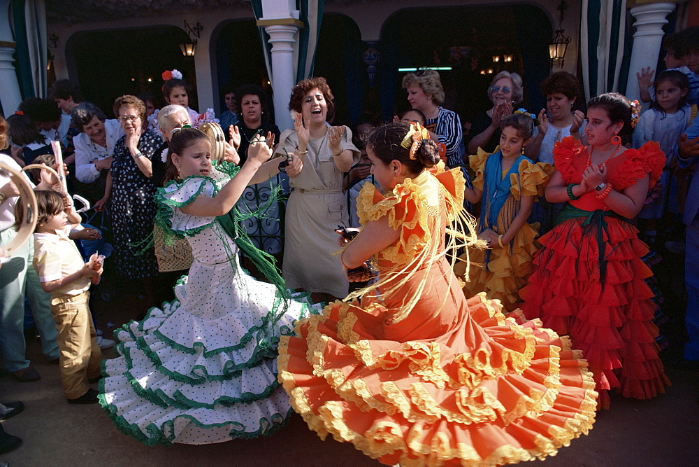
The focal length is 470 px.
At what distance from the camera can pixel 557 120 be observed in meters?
3.98

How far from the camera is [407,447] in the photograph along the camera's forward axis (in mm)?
1787

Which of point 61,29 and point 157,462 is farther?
point 61,29

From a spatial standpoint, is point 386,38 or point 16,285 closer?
point 16,285

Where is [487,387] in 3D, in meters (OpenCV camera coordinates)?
(0.57, 0.64, 1.97)

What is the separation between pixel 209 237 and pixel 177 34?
9.70 meters

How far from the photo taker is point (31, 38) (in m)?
6.84

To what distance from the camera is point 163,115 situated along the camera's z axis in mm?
3543

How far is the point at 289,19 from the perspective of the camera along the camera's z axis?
17.0ft

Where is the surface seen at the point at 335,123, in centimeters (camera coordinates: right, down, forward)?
(-31, -241, 1041)

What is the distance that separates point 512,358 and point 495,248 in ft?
5.04

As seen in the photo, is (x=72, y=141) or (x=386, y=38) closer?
(x=72, y=141)

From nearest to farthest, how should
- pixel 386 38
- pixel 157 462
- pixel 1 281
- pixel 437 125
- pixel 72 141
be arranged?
1. pixel 157 462
2. pixel 1 281
3. pixel 437 125
4. pixel 72 141
5. pixel 386 38

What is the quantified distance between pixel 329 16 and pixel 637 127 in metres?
7.77

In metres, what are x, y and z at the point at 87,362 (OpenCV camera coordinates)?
(-1.78, 0.87, 3.22)

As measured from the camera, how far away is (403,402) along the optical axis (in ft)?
6.13

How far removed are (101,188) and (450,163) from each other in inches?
137

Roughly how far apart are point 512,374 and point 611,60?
13.4ft

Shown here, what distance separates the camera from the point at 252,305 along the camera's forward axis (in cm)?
285

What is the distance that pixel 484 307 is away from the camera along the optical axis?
2.53m

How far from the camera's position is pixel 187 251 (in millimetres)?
3324

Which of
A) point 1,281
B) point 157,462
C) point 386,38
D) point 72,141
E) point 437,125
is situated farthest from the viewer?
point 386,38

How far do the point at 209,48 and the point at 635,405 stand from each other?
891cm
